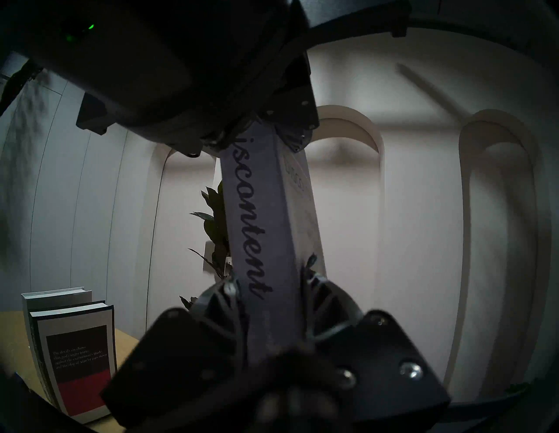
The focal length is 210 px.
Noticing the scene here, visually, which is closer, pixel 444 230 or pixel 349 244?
pixel 444 230

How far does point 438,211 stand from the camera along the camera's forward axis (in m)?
1.208

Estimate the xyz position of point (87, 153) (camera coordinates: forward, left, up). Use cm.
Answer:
(172.2, 178.0, 60.7)

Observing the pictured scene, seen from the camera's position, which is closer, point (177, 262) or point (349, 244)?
point (349, 244)

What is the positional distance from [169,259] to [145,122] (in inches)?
87.12

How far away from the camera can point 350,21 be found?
0.208 ft

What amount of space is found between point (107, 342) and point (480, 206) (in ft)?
6.669

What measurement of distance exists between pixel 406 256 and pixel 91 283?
270.9 cm

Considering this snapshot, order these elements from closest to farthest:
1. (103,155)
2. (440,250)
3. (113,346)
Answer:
(113,346) < (440,250) < (103,155)

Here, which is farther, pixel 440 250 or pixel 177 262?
pixel 177 262

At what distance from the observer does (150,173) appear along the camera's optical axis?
2015 mm

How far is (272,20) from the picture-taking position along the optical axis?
0.064m

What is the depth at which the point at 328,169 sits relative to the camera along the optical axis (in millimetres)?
1648

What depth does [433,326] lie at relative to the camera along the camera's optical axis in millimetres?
1131

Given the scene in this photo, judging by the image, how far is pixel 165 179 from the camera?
214.0 cm

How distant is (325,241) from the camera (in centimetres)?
159.0

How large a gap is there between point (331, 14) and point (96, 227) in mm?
2543

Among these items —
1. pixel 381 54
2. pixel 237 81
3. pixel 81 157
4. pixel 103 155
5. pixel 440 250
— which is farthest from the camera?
pixel 103 155

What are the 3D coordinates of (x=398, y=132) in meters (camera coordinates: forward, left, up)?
(1.338, -0.820, 0.570)

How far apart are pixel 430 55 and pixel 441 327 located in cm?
194.0

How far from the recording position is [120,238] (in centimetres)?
197.8

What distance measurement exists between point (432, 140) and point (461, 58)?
84.9 centimetres

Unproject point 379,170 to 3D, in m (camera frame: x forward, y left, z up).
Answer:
(1.528, -0.767, 0.350)
